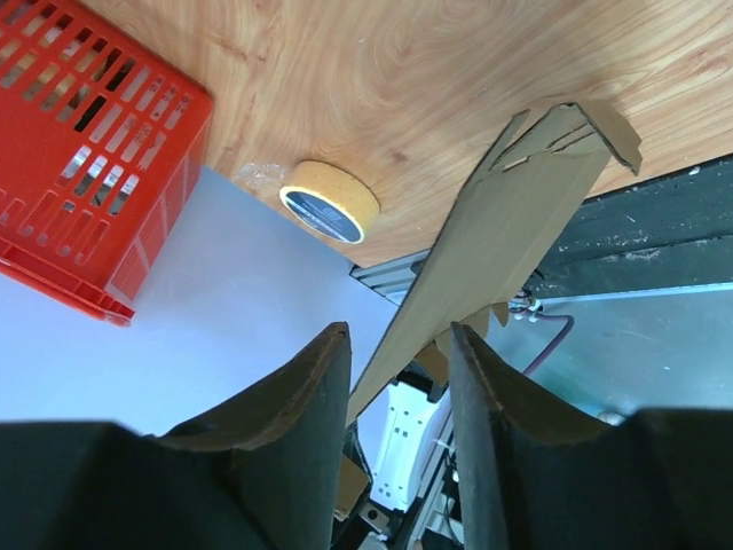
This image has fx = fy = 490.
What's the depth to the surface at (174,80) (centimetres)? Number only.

49.2

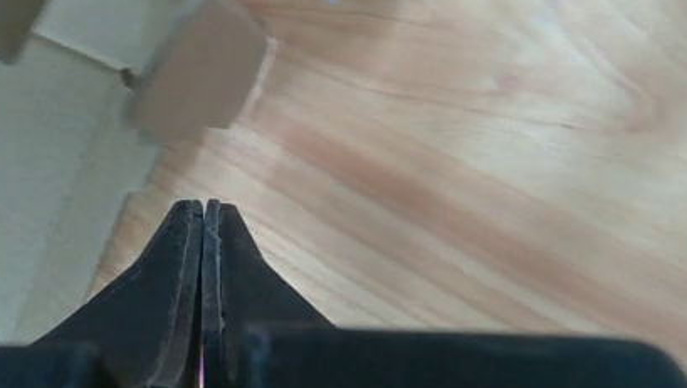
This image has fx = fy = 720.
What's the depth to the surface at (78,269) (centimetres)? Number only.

18.4

